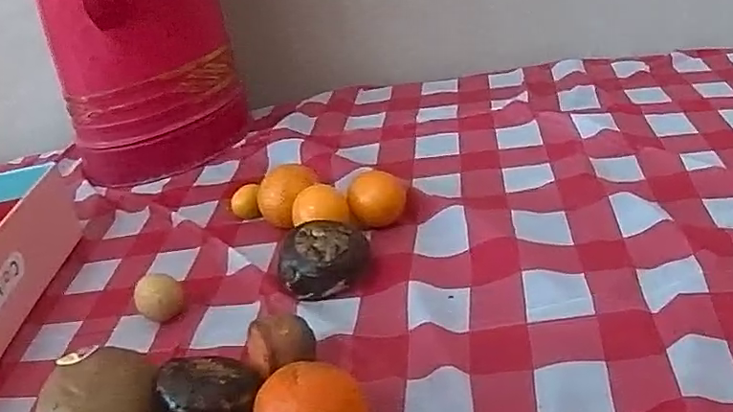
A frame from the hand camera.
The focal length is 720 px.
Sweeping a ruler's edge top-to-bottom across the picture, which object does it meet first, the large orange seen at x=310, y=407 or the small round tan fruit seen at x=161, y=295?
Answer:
The small round tan fruit.
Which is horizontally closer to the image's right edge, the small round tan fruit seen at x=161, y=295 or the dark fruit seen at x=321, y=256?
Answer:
The dark fruit.
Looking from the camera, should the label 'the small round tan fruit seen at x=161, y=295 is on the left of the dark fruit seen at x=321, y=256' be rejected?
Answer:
No.
